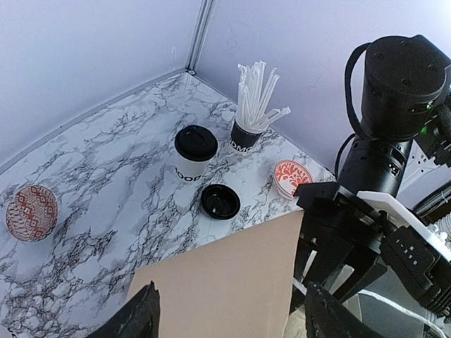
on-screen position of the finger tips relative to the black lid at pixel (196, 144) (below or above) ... below
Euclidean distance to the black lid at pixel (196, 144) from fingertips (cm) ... 39.1
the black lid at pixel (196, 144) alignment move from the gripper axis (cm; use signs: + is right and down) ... -6.8, 5.2
